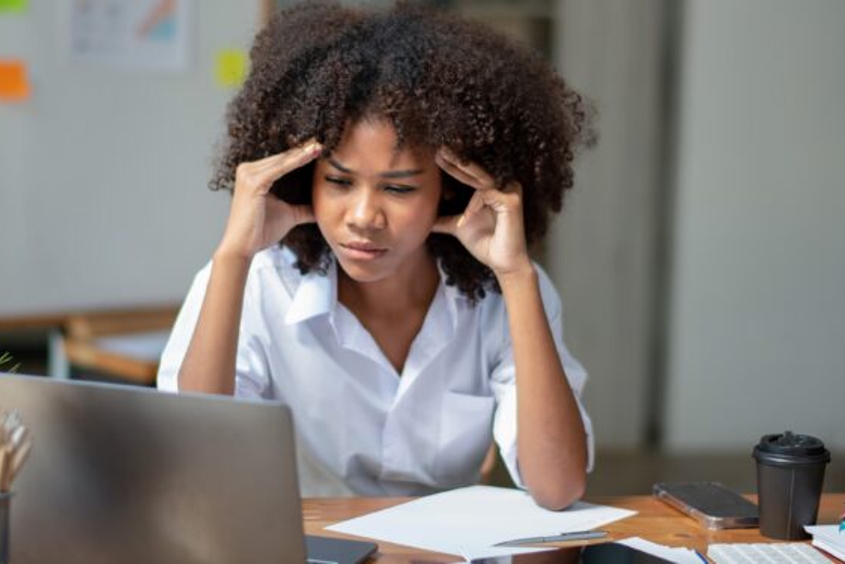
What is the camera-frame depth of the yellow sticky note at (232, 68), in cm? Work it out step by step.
Opposite edges: (230, 47), (230, 88)
True span across the view ≈ 7.9 cm
Span in pixels = 88 - 47 = 41 px
Focal length ≈ 2660 px
Depth = focal length × true span / span in pixels = 2660 × 7.9 / 41 = 512.5 cm
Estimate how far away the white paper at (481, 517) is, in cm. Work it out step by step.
Opposite edges: (334, 532), (613, 507)
True span across the view ≈ 34.3 cm
Span in pixels = √((613 - 334)² + (532 - 507)²) = 280 px
Depth = focal length × true span / span in pixels = 2660 × 34.3 / 280 = 325.8 cm
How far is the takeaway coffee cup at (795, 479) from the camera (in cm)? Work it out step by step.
Opposite edges: (789, 430), (789, 541)
True span across the view ≈ 13.3 cm
Span in pixels = 541 - 430 = 111 px
Depth = focal length × true span / span in pixels = 2660 × 13.3 / 111 = 318.7 cm
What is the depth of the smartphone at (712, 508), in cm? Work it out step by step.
Opposite edges: (665, 503), (755, 503)
True span across the view ≈ 11.4 cm
Span in pixels = 755 - 665 = 90 px
Depth = focal length × true span / span in pixels = 2660 × 11.4 / 90 = 336.9 cm
